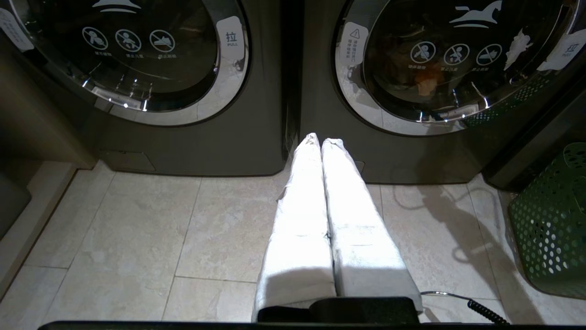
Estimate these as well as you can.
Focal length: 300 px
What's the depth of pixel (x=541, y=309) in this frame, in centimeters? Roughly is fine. It's roughly 87 cm from the lens.
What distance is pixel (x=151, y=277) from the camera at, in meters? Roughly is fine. Roughly 0.91 m.
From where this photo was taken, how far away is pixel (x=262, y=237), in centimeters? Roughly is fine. It's 99 cm away.
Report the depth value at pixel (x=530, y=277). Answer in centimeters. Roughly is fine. Maybe 89 cm.
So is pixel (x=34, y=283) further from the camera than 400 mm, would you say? Yes
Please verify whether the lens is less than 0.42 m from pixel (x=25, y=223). No
